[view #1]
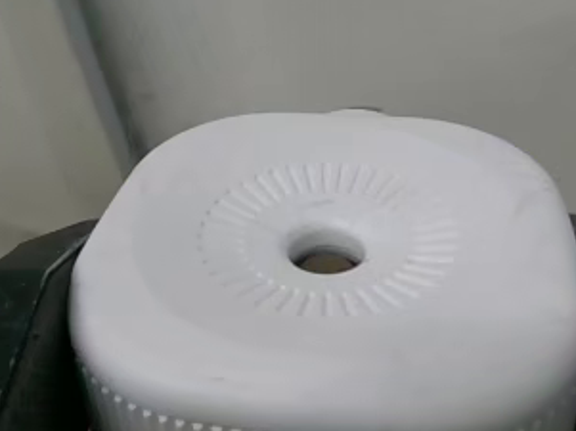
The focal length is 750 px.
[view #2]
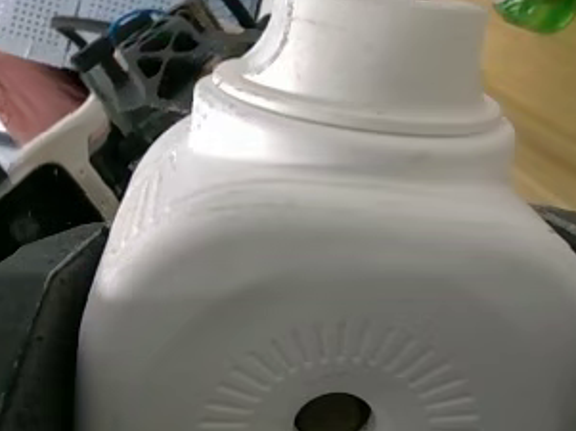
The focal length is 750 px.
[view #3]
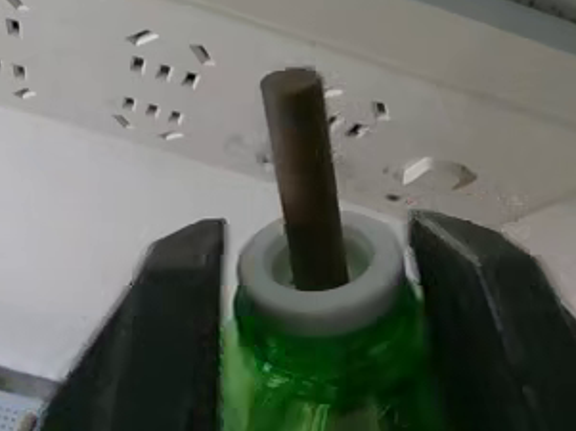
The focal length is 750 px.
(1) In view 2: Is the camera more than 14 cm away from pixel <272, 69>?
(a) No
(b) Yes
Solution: a
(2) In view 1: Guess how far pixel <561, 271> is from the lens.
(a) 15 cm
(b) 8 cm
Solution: b
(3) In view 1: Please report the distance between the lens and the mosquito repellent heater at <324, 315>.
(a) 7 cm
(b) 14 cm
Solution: a
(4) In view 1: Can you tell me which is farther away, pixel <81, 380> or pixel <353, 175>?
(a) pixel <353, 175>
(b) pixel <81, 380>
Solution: a
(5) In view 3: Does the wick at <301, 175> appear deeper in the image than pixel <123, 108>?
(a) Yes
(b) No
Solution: b
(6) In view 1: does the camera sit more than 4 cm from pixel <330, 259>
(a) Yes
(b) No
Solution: a
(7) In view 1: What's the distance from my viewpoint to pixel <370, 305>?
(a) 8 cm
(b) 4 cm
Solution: a
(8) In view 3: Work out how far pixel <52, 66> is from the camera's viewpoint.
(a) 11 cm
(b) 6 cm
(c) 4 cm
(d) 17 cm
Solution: d
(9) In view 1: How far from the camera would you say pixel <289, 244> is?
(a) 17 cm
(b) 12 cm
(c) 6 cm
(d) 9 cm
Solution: d
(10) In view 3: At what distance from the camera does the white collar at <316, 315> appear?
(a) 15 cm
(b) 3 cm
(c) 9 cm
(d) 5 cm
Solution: c
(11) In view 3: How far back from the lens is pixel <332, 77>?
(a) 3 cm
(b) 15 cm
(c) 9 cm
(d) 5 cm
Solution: b
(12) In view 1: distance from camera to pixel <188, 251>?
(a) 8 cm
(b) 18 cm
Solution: a
